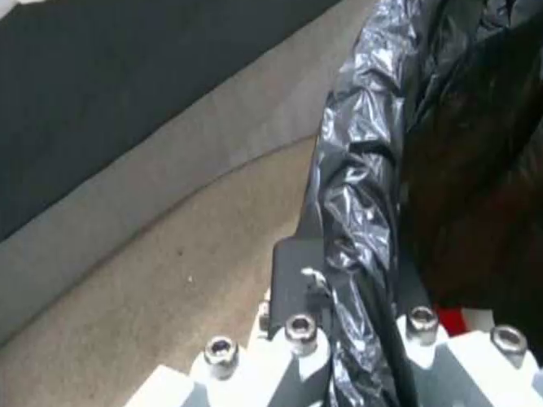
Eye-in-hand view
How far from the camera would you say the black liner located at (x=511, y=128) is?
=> 18.5 centimeters
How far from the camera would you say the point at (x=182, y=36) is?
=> 35.3 centimeters
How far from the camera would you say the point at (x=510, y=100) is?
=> 17.6 centimeters
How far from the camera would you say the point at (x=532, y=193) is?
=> 20.3 centimeters
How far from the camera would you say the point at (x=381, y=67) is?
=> 12.7 centimeters
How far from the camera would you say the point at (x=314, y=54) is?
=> 47.8 centimeters
